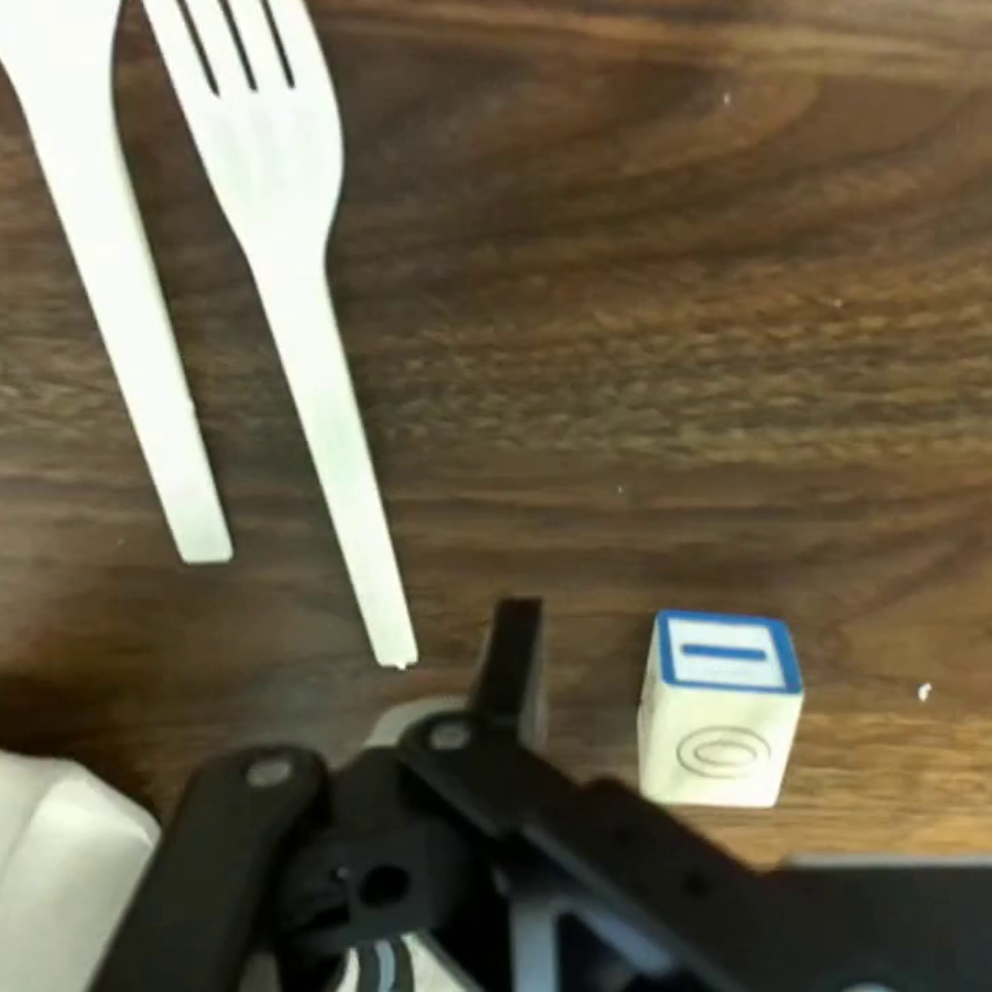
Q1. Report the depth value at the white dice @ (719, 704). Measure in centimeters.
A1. I'd estimate 20.4 cm.

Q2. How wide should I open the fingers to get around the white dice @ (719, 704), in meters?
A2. Somewhere near 0.033 m.

